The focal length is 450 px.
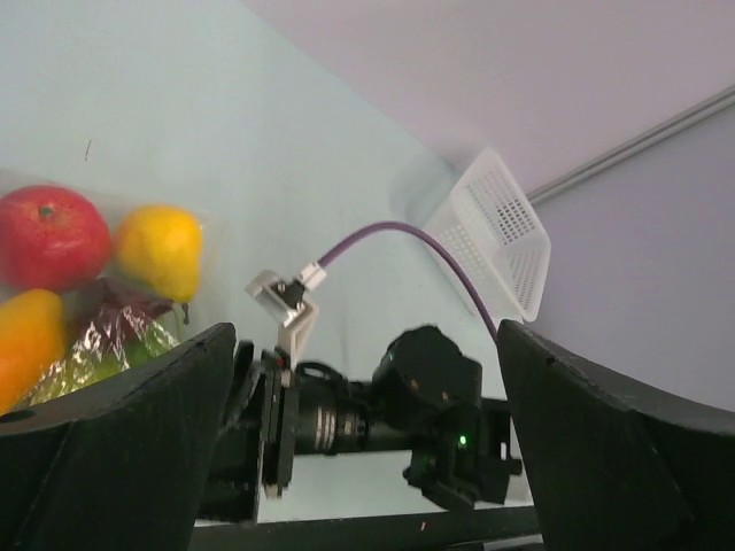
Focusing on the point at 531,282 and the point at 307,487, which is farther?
the point at 531,282

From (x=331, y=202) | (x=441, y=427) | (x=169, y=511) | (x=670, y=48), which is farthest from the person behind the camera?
(x=670, y=48)

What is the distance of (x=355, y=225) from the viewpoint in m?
0.661

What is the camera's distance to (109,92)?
44.1 cm

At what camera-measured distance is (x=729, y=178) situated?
82.6cm

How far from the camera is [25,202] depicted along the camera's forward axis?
301 millimetres

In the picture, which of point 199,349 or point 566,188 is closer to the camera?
point 199,349

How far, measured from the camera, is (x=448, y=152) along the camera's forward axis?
967 millimetres

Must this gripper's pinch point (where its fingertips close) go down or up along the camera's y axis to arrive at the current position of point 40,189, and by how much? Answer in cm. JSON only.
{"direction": "up", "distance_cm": 7.8}

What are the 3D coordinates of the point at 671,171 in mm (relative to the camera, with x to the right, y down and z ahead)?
(632, -214, 906)

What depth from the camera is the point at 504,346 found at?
5.64 inches

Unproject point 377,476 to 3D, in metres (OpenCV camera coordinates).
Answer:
(0.012, 0.228, 0.498)

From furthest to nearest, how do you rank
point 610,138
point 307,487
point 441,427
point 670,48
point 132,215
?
point 610,138, point 670,48, point 307,487, point 132,215, point 441,427

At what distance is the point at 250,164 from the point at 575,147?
732 millimetres

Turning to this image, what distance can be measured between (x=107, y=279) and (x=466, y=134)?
77.8 cm

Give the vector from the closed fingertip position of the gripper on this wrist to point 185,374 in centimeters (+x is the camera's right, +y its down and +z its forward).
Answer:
(-4.2, 0.6, -4.3)

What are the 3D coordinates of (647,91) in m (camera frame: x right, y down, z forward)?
(0.529, -0.346, 0.825)

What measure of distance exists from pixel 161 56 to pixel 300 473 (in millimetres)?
484

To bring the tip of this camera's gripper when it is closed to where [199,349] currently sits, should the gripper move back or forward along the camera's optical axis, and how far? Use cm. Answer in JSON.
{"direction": "back", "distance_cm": 3.3}

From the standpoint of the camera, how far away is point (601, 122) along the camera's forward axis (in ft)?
2.923

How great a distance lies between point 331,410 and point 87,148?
1.061 ft

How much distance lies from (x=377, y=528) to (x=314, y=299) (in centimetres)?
26.3

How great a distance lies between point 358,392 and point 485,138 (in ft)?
2.506

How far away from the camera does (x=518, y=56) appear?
765 mm

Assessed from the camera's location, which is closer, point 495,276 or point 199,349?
point 199,349

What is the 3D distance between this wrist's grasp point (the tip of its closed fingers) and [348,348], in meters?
0.403

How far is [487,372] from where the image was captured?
76.6 cm
